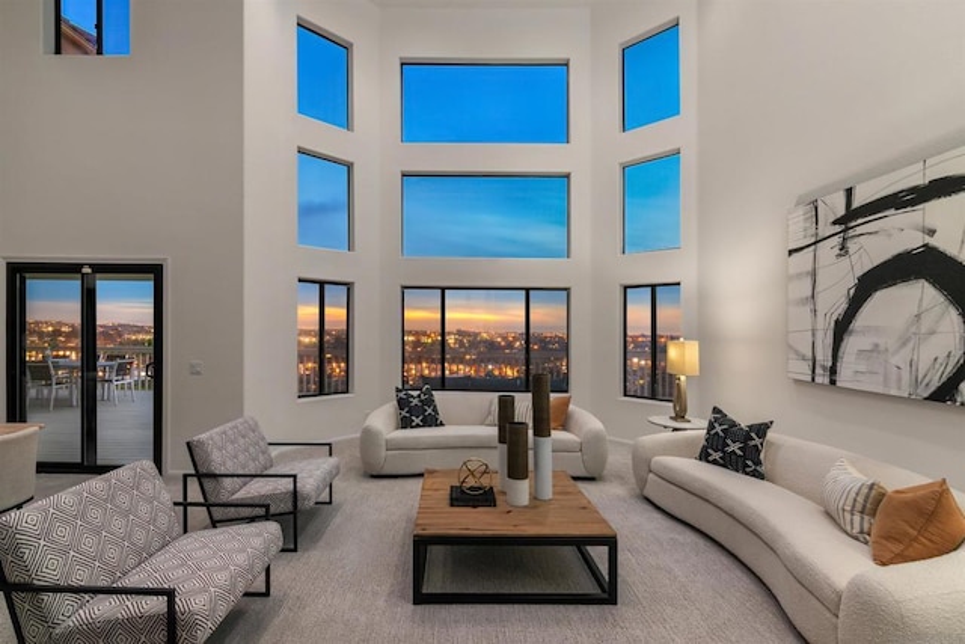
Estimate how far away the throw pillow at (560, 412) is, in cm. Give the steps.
Opposite edges: (561, 394), (558, 430)
Real size ≈ 40.1 cm
Size in the image = √((561 − 558)² + (430 − 394)²) = 36 px
Focal length ≈ 500 px
Distance from the camera = focal length × real size ÷ size in the image = 500 × 40.1 ÷ 36 = 556.9 cm
